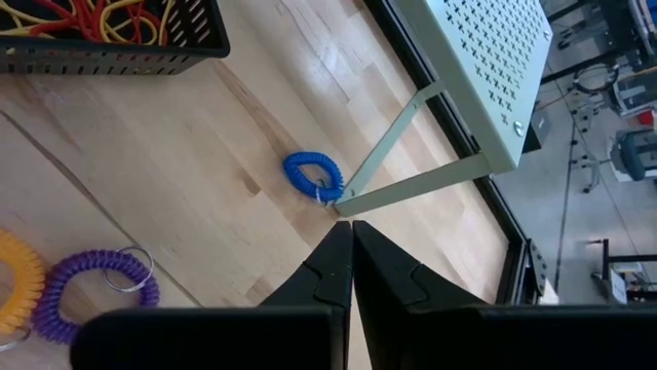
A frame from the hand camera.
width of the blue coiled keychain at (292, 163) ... 5 cm
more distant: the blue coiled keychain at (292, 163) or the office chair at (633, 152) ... The office chair
